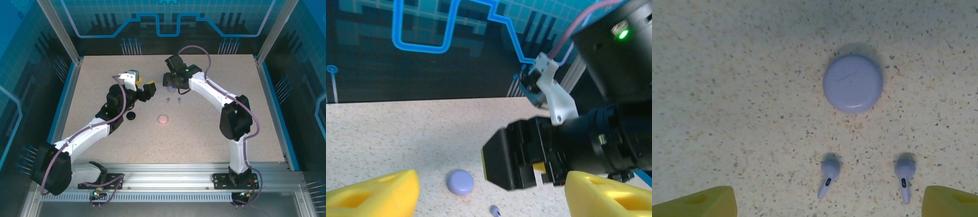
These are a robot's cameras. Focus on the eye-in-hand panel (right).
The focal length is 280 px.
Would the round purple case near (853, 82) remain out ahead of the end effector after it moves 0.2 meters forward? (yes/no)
no
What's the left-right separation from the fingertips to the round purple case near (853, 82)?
0.021 meters to the right.
